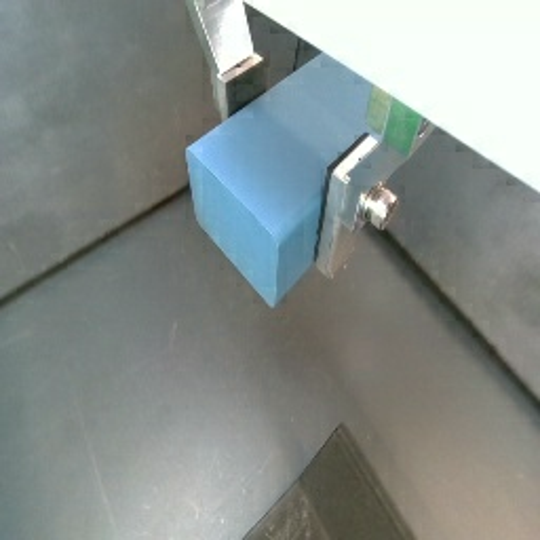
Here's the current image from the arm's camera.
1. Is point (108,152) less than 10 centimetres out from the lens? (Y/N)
N
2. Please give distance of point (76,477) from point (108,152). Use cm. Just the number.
18.3
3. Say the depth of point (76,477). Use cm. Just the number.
20.5
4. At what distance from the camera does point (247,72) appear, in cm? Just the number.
14.2
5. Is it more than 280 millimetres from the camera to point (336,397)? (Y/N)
N
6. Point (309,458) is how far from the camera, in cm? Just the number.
20.7
